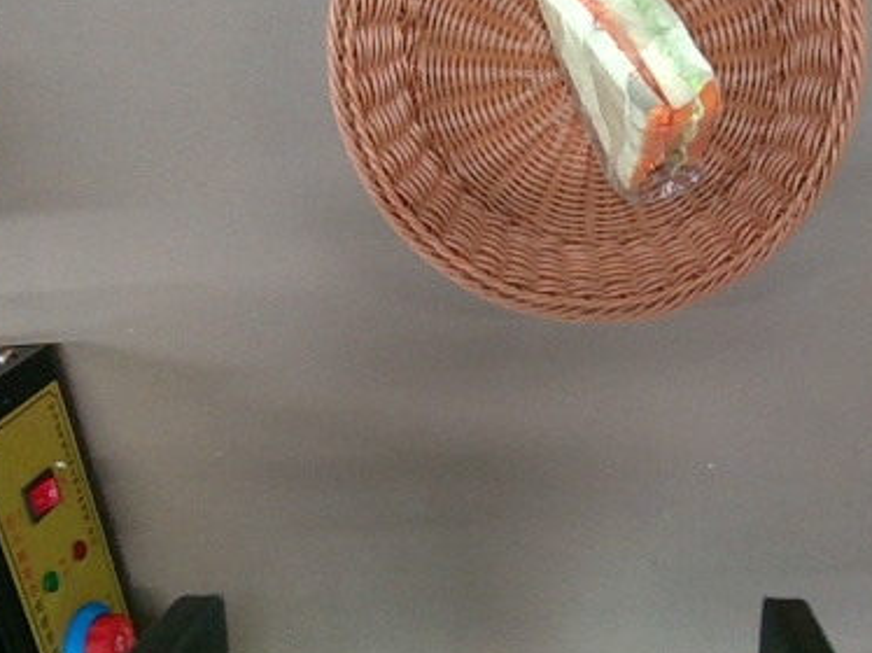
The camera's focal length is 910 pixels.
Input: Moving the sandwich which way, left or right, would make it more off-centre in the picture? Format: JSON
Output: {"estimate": "right"}
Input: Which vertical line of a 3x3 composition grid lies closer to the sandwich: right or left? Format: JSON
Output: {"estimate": "right"}
